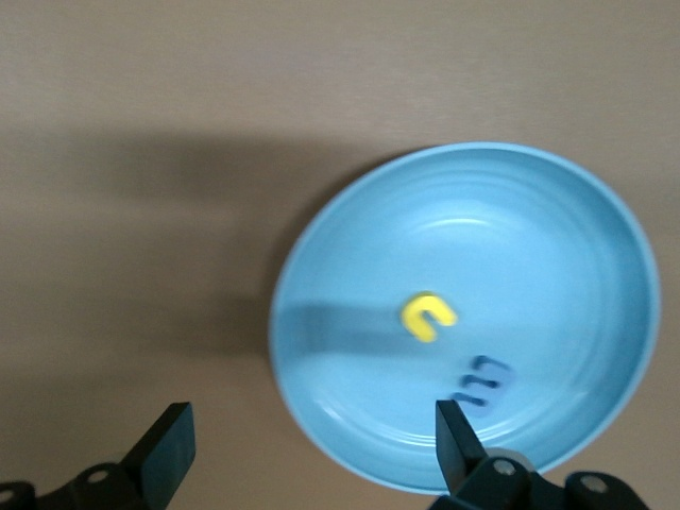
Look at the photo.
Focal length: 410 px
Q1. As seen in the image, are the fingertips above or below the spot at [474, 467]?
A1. above

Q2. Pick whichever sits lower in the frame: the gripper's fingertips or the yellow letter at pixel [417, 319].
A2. the gripper's fingertips

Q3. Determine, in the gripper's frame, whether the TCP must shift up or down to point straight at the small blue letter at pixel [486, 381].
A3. down

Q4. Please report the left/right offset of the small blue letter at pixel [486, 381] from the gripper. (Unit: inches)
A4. 3.7 in right

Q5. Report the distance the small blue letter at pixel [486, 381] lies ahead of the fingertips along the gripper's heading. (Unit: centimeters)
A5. about 6.9 cm

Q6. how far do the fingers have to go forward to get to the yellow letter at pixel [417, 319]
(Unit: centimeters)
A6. about 5.9 cm

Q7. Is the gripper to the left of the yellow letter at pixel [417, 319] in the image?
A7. yep

